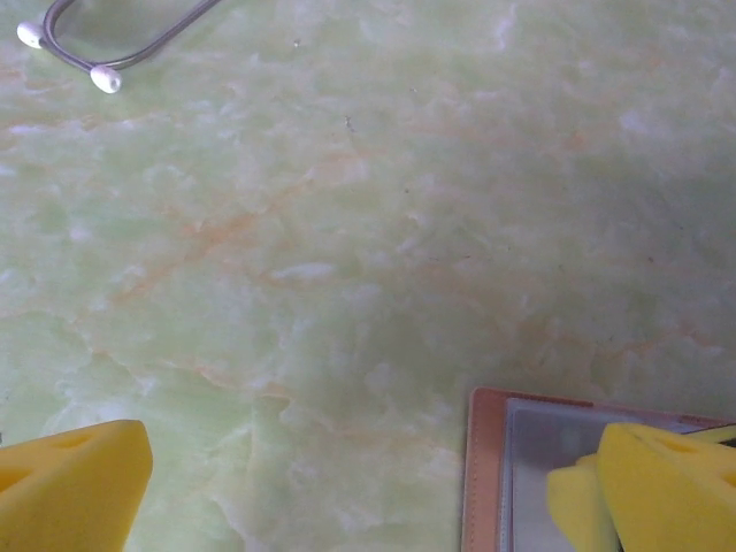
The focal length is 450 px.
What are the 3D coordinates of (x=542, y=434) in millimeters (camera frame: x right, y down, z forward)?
(79, 72, 205)

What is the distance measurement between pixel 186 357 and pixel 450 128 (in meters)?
0.184

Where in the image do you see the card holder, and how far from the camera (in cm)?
[493, 461], 20.2 cm

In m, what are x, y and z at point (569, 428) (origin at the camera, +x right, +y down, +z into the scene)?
(0.092, 0.070, 0.204)

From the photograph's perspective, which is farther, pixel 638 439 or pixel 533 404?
pixel 533 404

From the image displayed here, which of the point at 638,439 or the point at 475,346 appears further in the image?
the point at 475,346

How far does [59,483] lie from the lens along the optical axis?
0.223ft

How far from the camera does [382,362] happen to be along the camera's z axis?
8.32 inches

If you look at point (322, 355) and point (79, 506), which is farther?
point (322, 355)

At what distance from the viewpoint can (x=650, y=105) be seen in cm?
27.8

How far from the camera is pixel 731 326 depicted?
0.237 metres

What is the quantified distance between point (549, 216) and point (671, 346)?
9.0 cm

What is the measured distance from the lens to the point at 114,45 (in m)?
0.249

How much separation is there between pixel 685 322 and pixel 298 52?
0.260 m

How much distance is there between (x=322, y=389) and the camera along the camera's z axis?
20.5 centimetres

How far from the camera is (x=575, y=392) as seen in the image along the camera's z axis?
0.216m

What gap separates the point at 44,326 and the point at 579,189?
0.278 m

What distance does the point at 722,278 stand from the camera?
0.804 feet
